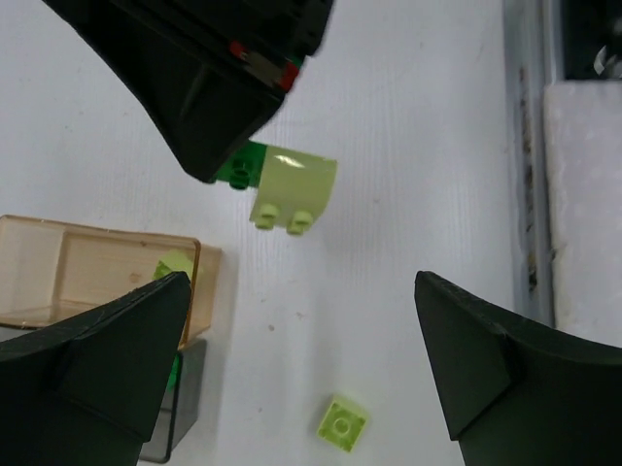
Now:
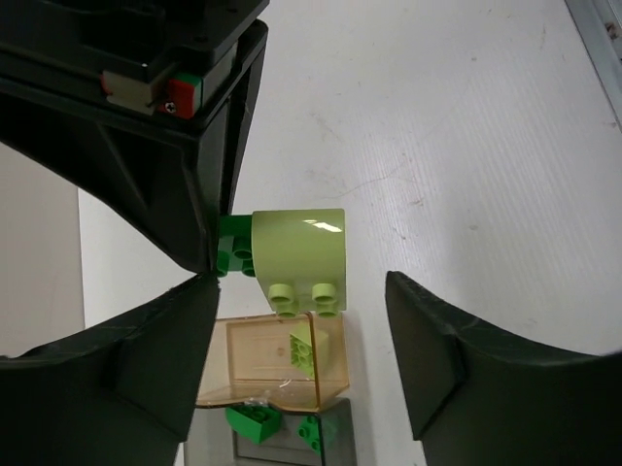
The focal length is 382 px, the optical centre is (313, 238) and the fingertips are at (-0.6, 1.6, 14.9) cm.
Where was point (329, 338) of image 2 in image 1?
[203, 274]
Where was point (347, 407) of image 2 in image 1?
[203, 348]
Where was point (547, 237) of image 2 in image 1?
[434, 228]
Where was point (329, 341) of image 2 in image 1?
[201, 277]
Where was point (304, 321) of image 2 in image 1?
[178, 251]
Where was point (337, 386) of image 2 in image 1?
[199, 326]
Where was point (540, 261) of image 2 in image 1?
[423, 247]
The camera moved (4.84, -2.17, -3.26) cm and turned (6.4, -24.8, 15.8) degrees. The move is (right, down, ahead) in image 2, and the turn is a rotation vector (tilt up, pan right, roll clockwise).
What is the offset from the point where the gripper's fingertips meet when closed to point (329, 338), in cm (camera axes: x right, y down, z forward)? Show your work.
Same point in image 1: (203, 274)
Lens distortion: small
With the camera's turn undone = (203, 274) rotated by (-6.4, 24.8, -15.8) degrees = (389, 322)
Shift in x = 389 - 329 = 60 px
Pixels from centre = 389 - 313 = 76 px
Depth = (focal length · move right - pixels from centre · move ahead) / shift = (382 · 4.84 - 76 · (-3.26)) / 60 = (1848.88 - (-247.76)) / 60 = 2096.64 / 60 = 34.9 cm
Right of the camera = (x - centre x) · depth / focal length = (329 - 313) · 34.9 / 382 = 1.5 cm
Down from the camera = (y - centre y) · depth / focal length = (338 - 238) · 34.9 / 382 = 9.1 cm
Offset = (right, down, depth) - fingertips = (1.5, 9.1, 34.9) - (-0.6, 1.6, 14.9) = (2.1, 7.5, 20.0) cm
Would the fingertips close on that exact spot? no
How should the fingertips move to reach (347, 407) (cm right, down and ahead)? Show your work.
Same point in image 1: (203, 348)
Lens distortion: small
With the camera's turn undone = (203, 348) rotated by (-6.4, 24.8, -15.8) degrees = (410, 398)
Shift in x = 410 - 347 = 63 px
Pixels from centre = 410 - 313 = 97 px
Depth = (focal length · move right - pixels from centre · move ahead) / shift = (382 · 4.84 - 97 · (-3.26)) / 63 = (1848.88 - (-316.22)) / 63 = 2165.1 / 63 = 34.4 cm
Right of the camera = (x - centre x) · depth / focal length = (347 - 313) · 34.4 / 382 = 3.1 cm
Down from the camera = (y - centre y) · depth / focal length = (407 - 238) · 34.4 / 382 = 15.2 cm
Offset = (right, down, depth) - fingertips = (3.1, 15.2, 34.4) - (-0.6, 1.6, 14.9) = (3.7, 13.6, 19.5) cm
Would the fingertips close on that exact spot? no
